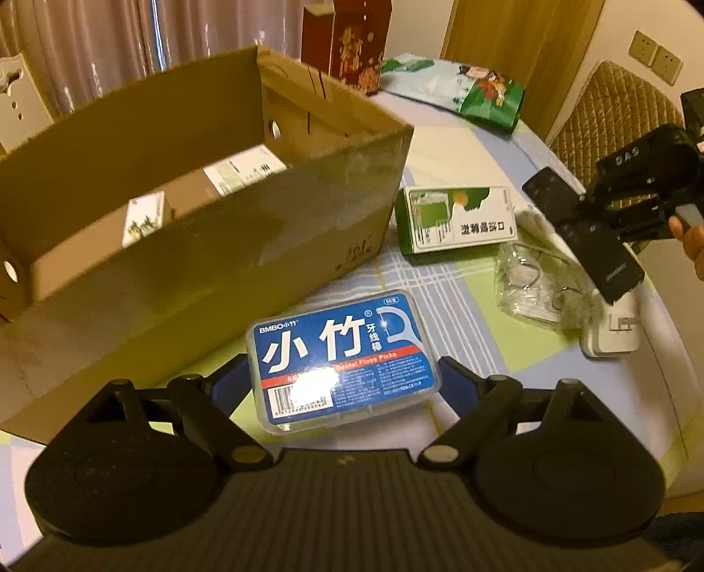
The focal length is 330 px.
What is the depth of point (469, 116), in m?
0.454
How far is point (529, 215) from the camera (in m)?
0.320
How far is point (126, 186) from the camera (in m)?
0.282
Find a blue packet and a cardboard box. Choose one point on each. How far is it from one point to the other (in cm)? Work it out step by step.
Blue packet: at (338, 364), depth ≈ 12.0 cm
Cardboard box: at (93, 312), depth ≈ 11.9 cm
Difference in the image plane ≈ 11.5 cm
Depth difference = 12.0 − 11.9 = 0.1 cm
Total distance = √(difference in the image plane² + depth difference²) = √(11.5² + 0.1²) = 11.5 cm
